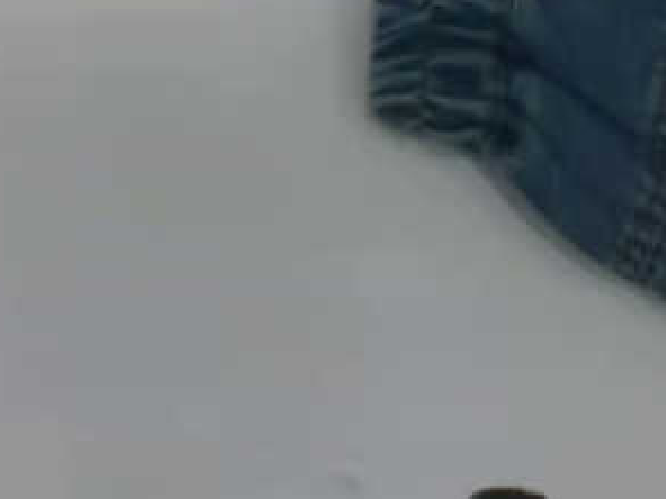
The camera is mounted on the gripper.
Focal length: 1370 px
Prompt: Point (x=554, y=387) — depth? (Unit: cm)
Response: 41.0

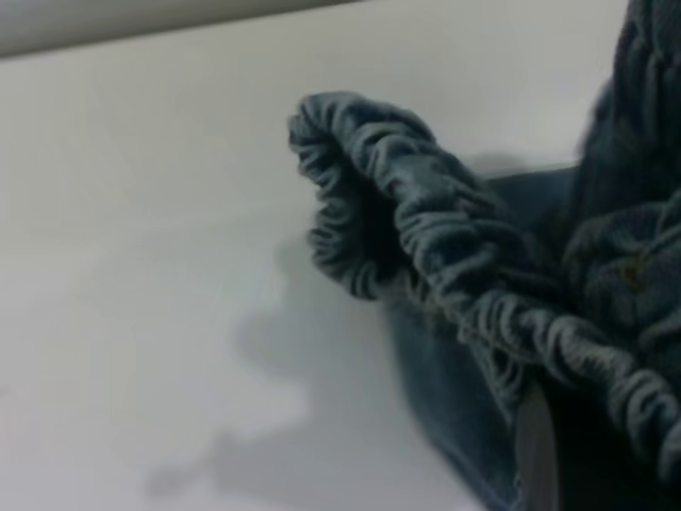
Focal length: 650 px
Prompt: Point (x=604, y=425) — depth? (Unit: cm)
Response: 10.5

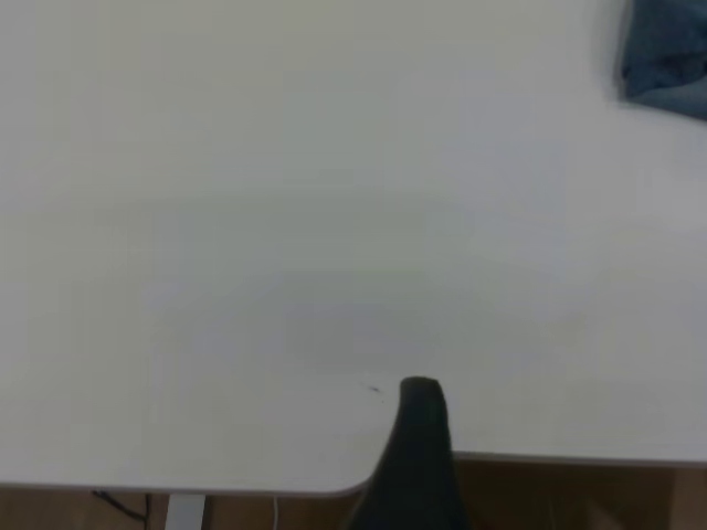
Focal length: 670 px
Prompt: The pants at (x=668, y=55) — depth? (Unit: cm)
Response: 51.4

